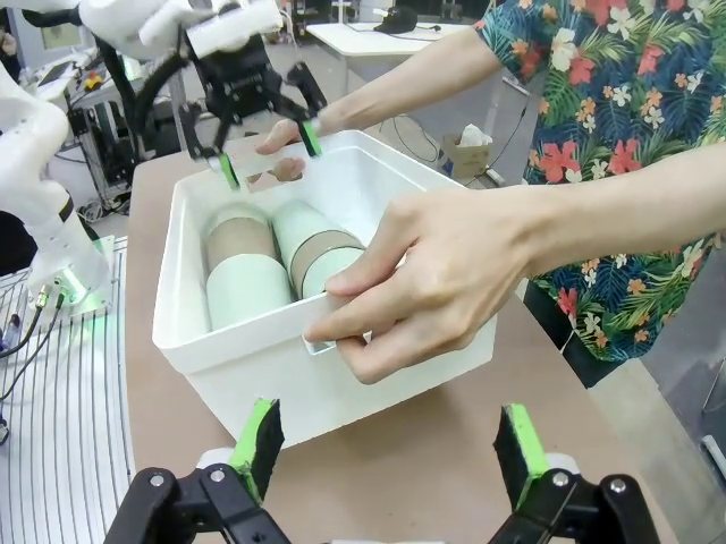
What's the z-distance of the spot at pixel (627, 467) from the camera?
42.1cm

Quick check: how far is the spot at pixel (477, 158) from the spot at pixel (609, 294)?
198.5cm

What is the Euclidean distance between the spot at pixel (27, 271) and the spot at pixel (352, 516)?
98.3cm

How much more distant than the spot at pixel (609, 294) is the spot at pixel (27, 271)?
27.3cm

